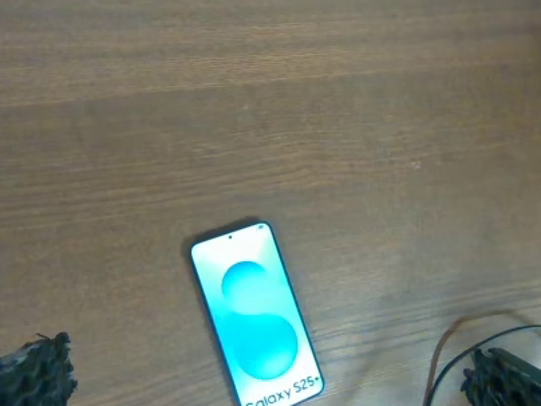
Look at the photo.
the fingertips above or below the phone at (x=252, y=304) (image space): below
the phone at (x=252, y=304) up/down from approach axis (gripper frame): down: 0.161 m
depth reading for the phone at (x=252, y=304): 0.372 m
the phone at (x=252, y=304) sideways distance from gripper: left: 0.021 m
